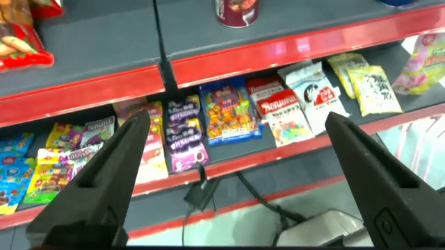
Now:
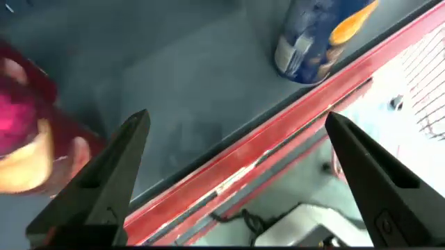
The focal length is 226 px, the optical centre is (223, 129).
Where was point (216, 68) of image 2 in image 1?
out of view
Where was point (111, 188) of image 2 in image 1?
on the gripper
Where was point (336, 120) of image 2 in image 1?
on the gripper
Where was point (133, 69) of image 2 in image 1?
out of view
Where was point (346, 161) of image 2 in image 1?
on the gripper
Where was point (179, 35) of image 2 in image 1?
out of view
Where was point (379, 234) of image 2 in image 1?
on the gripper
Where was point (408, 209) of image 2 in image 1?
on the gripper
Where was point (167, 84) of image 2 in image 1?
out of view
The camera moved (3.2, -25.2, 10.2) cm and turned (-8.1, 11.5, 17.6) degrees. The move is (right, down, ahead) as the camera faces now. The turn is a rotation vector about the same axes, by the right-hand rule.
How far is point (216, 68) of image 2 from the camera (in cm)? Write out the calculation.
Same point in image 1: out of view, so can't triangulate
Depth ≈ 25.7 cm
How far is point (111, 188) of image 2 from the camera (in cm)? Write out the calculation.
Same point in image 1: it moves with the camera, so can't triangulate
Depth ≈ 8.3 cm
